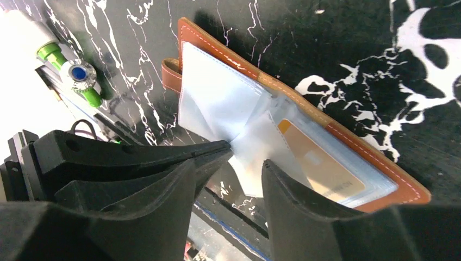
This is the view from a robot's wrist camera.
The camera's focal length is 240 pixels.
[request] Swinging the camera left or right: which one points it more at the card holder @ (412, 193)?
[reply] Right.
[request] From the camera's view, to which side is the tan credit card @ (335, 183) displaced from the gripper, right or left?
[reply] Right.
